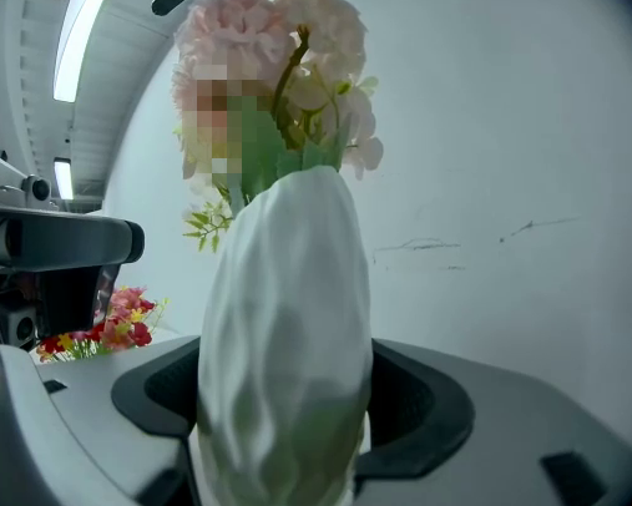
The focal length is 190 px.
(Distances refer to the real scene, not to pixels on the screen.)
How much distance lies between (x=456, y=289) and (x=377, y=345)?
0.145 m

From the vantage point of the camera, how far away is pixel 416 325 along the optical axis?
7.32 inches

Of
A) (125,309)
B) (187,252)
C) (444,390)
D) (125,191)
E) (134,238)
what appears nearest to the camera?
(444,390)

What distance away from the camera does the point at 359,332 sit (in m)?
0.068

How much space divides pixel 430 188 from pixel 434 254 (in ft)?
0.215

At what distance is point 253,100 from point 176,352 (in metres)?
0.108

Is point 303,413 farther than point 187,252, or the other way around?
point 187,252

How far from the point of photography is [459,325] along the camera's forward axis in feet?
0.545

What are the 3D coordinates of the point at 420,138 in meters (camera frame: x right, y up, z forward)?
(0.112, 0.117, 0.169)

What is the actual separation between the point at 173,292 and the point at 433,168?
2.091 feet

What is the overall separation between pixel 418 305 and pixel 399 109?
213 mm

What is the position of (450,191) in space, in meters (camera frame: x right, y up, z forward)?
(0.134, 0.059, 0.163)

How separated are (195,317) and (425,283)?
0.487m

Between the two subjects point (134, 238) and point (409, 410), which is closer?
point (409, 410)

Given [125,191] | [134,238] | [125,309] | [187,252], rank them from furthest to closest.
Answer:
1. [125,191]
2. [187,252]
3. [125,309]
4. [134,238]

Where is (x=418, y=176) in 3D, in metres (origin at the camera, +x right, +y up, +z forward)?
(0.106, 0.077, 0.176)

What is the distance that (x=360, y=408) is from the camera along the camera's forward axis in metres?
0.061

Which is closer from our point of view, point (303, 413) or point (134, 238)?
point (303, 413)

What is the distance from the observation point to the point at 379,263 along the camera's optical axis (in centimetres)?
20.2

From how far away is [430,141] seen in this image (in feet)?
0.541

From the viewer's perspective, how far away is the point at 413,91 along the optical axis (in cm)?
16.2

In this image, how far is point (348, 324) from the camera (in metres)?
0.066

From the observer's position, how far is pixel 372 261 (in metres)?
0.205
